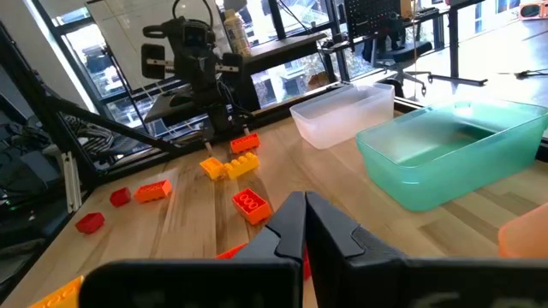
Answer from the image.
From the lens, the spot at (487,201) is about 30.2 cm away.
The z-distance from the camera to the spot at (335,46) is 252.1 cm.
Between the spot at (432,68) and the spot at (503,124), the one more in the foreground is the spot at (503,124).
